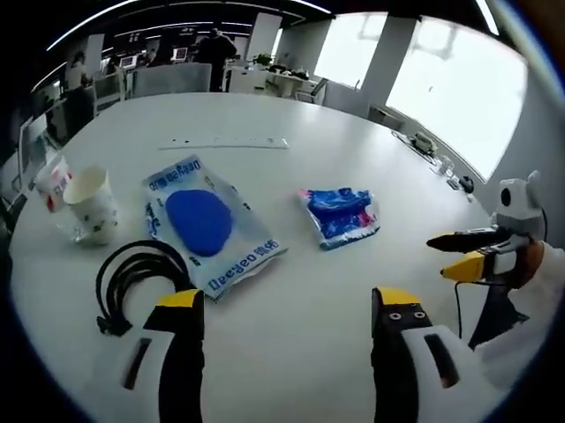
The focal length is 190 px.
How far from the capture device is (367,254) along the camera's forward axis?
25.1cm

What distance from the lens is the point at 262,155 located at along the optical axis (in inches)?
14.52

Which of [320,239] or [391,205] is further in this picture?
[391,205]

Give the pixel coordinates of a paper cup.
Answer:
(91,204)

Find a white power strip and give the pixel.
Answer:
(225,142)

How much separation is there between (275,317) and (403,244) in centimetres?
25.7

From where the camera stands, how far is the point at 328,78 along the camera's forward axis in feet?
10.152

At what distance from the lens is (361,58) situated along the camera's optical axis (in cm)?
226.4

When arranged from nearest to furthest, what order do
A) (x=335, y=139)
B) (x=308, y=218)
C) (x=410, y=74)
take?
(x=308, y=218) < (x=335, y=139) < (x=410, y=74)

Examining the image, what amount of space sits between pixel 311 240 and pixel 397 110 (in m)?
2.650

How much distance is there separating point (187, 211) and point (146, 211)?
6.0 cm

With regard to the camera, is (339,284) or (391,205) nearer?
(339,284)

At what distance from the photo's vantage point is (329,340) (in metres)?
0.154

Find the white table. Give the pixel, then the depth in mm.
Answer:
(291, 264), 212 mm

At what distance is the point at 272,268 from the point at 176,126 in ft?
1.431

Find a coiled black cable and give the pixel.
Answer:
(132, 280)

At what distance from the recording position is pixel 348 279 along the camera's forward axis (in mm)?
214

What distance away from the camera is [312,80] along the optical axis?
3444mm

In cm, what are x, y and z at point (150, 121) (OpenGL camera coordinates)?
(-40.5, 26.1, -39.1)

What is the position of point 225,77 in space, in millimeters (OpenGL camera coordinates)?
(-941, 2000, -2175)

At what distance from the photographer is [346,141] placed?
1.910ft
